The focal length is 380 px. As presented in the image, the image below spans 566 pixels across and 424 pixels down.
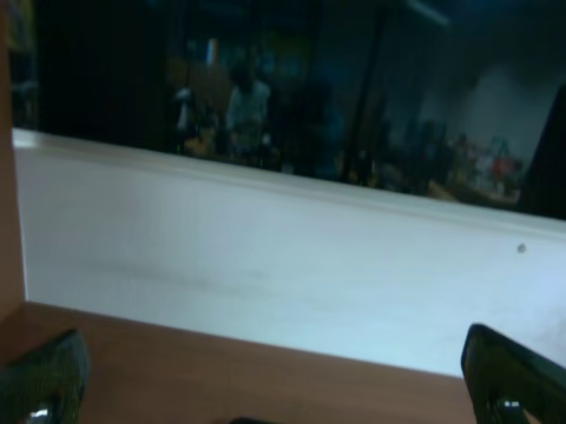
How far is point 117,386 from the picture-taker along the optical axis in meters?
0.69

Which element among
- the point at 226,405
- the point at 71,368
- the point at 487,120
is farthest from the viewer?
the point at 487,120

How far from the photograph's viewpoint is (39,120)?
0.79 metres

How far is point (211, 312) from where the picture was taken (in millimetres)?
863

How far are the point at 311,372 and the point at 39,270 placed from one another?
648mm

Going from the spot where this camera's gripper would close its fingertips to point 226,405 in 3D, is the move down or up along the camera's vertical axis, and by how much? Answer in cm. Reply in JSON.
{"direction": "down", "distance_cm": 31.7}

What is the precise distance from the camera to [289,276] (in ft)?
2.71

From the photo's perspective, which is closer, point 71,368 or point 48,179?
point 71,368

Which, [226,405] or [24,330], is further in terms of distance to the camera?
[24,330]

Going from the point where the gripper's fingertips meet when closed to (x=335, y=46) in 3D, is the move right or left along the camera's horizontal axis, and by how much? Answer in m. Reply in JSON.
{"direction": "right", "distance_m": 0.102}

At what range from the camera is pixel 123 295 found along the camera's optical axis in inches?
33.86

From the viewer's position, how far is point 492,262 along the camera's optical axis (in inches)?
31.26

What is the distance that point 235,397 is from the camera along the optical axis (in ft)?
2.33

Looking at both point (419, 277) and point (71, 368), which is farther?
point (419, 277)

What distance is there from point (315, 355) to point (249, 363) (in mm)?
158

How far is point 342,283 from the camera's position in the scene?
825 mm

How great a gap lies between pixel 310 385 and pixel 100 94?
0.73 metres

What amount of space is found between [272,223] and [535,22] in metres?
0.61

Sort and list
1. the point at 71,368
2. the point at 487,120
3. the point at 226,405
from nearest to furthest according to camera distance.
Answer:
the point at 71,368, the point at 226,405, the point at 487,120

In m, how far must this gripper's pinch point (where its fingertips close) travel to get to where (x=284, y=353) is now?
0.81

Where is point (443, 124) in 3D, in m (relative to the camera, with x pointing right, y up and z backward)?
(0.319, 0.174, -0.760)

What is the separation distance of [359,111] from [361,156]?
0.09m

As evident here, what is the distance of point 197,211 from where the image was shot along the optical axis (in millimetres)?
791

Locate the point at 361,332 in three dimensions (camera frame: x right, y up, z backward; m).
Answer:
(0.176, -0.271, -0.860)

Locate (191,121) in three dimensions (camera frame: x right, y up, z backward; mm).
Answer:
(-187, 185, -783)

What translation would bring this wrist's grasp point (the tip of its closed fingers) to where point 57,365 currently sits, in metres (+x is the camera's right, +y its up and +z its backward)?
(-0.046, 0.001, 0.016)

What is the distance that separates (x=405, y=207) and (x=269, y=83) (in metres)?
0.37
